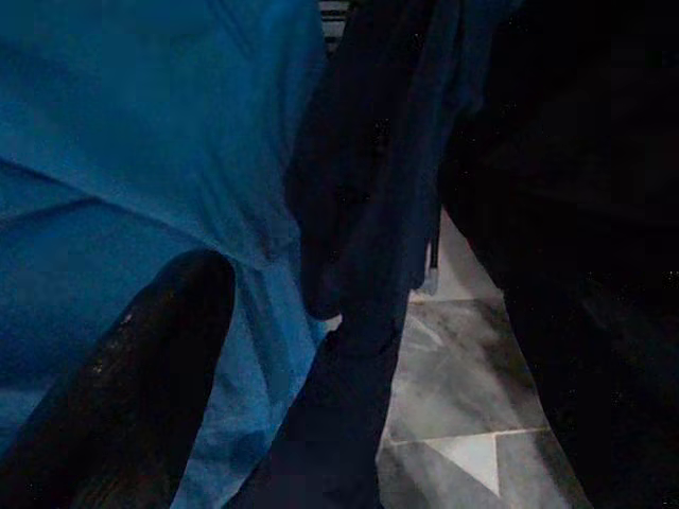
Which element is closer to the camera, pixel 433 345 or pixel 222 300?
pixel 222 300

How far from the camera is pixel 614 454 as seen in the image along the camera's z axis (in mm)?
63

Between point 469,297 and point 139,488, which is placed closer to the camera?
point 139,488

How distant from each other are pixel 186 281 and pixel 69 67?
0.123 metres

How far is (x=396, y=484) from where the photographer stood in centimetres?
68.8

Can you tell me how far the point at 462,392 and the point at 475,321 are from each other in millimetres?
158

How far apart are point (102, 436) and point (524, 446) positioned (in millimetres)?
825

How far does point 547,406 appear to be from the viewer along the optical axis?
0.265 ft

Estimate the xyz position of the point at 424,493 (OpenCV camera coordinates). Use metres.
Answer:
(0.129, 0.382, 0.683)

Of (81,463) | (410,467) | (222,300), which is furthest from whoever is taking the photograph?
(410,467)

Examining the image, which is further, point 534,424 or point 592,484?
point 534,424

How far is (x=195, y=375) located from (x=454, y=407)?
76.8 cm

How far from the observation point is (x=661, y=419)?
65 mm

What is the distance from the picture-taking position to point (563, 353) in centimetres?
7.6

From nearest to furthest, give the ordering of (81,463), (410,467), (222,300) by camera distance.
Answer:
1. (81,463)
2. (222,300)
3. (410,467)

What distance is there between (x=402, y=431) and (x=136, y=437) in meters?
0.745

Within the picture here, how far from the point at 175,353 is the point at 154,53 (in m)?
0.162

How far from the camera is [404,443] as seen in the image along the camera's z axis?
2.381 ft

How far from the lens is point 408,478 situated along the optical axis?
0.694 metres

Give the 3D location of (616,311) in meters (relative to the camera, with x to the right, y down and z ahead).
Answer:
(0.040, 0.009, 0.063)

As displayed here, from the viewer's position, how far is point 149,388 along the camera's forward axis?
61 mm

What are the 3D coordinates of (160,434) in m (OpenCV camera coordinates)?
(-0.029, 0.028, 0.067)

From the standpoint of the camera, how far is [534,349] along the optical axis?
85mm
